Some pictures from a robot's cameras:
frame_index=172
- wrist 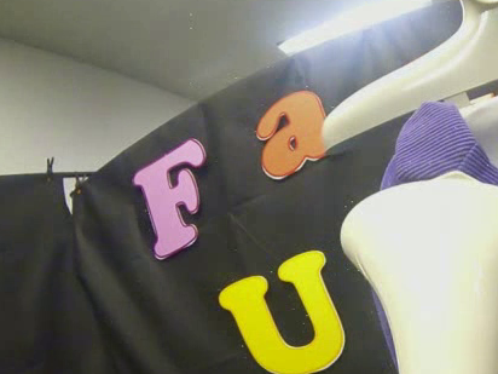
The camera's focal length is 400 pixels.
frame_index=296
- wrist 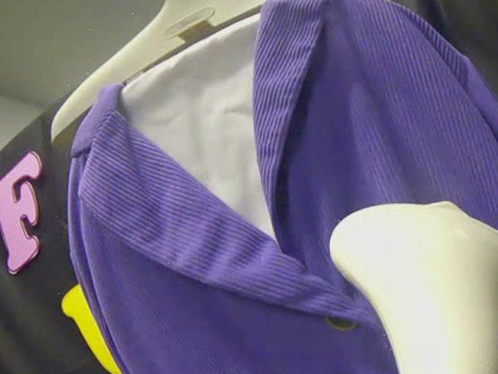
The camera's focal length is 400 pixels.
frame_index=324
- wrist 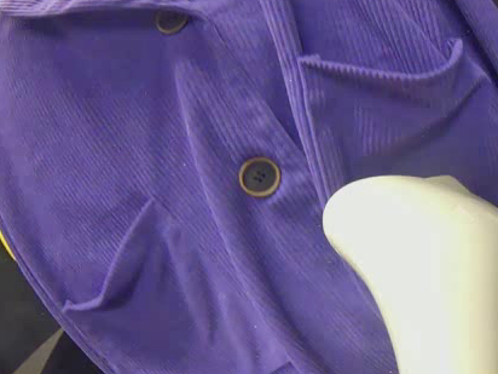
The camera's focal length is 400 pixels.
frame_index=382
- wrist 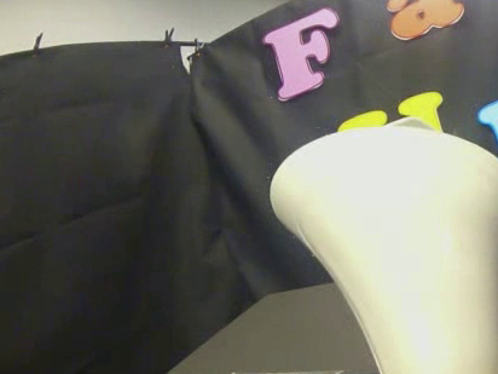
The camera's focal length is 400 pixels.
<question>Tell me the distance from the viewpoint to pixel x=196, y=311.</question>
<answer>1177 mm</answer>
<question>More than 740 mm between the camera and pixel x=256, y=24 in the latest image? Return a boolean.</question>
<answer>true</answer>
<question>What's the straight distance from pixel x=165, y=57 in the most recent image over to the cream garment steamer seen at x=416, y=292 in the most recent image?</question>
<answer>1301 mm</answer>
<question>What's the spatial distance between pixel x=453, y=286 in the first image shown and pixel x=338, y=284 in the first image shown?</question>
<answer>795 mm</answer>
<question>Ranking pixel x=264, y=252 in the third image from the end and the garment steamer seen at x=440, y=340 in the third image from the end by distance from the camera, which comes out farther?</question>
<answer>pixel x=264, y=252 in the third image from the end</answer>
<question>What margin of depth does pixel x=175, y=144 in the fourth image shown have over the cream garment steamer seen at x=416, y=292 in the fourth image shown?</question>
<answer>1092 mm</answer>
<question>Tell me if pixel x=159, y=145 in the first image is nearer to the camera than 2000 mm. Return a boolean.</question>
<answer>true</answer>
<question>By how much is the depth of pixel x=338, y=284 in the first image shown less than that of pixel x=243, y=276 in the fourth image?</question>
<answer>234 mm</answer>
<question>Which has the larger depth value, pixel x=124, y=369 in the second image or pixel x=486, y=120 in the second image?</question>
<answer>pixel x=124, y=369 in the second image</answer>
